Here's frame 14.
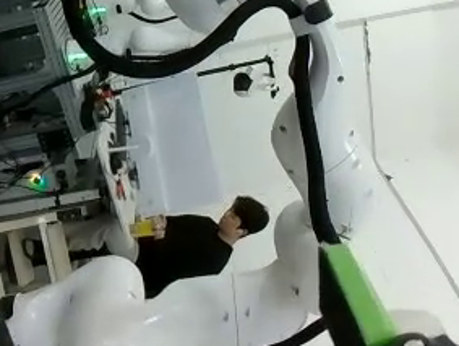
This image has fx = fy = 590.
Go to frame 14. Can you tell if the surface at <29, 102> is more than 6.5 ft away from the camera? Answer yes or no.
Yes.
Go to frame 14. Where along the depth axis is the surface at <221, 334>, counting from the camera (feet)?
Approximately 2.7 ft.
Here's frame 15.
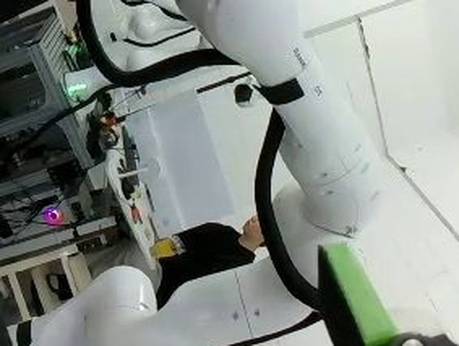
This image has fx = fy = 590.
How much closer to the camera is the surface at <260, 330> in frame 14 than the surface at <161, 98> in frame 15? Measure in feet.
6.3 ft.
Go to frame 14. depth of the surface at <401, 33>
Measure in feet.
Approximately 14.5 ft.
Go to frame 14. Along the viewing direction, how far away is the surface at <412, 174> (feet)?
Approximately 15.6 ft.
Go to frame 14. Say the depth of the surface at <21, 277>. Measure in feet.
Approximately 10.0 ft.
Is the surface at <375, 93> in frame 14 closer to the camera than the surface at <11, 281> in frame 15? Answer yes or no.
No.
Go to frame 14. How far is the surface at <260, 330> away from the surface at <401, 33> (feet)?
Approximately 13.2 ft.
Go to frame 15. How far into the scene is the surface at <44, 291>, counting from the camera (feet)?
Approximately 10.2 ft.
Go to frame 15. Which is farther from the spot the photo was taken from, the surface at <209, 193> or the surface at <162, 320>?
The surface at <209, 193>.
